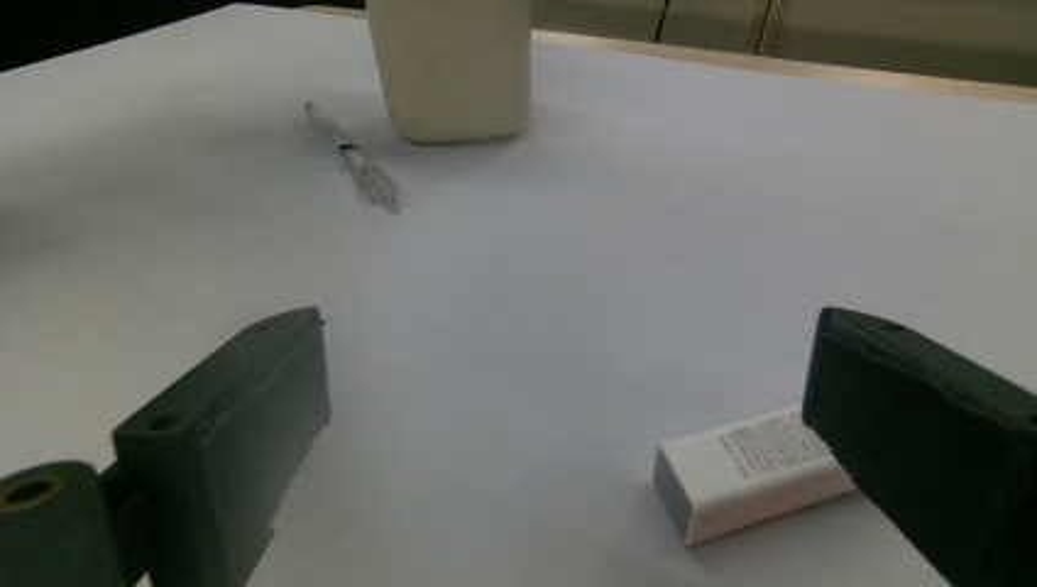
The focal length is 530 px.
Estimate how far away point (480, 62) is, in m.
0.274
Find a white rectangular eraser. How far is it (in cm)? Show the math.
Pixel: (747, 470)
Edge pixels: (734, 427), (765, 517)
Size in pixels = sqrt((765 - 734)^2 + (517 - 427)^2) = 95 px
Real size ≈ 2.2 cm
Distance from the camera = focal length * real size / size in pixels = 530 * 2.2 / 95 = 12.3 cm
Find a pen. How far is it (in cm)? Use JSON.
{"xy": [375, 187], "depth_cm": 27.1}
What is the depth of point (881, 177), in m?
0.264
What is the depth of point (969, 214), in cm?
23.8
